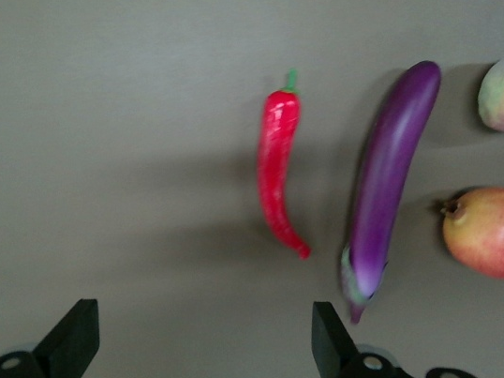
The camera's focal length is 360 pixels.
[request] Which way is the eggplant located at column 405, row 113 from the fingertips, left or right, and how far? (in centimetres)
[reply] right: 15.6
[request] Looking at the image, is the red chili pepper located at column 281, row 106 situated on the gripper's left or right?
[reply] right
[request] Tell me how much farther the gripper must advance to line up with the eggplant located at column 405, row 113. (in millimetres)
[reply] 146
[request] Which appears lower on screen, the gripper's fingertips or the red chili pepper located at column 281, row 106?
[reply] the gripper's fingertips
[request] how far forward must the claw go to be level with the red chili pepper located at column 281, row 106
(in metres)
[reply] 0.151
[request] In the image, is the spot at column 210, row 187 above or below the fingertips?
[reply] above
